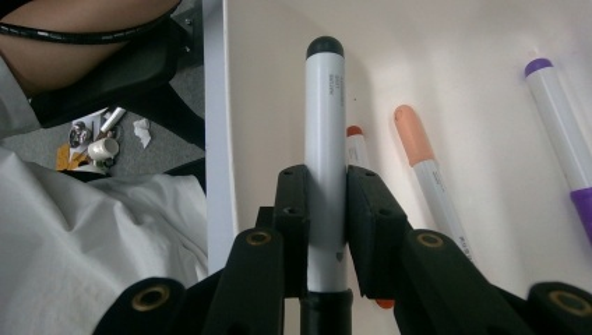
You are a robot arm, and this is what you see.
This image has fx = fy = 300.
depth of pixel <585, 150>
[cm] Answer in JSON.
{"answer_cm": 17.9}
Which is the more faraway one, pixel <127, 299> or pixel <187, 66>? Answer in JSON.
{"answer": "pixel <187, 66>"}
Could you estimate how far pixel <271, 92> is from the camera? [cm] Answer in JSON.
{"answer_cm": 15.4}
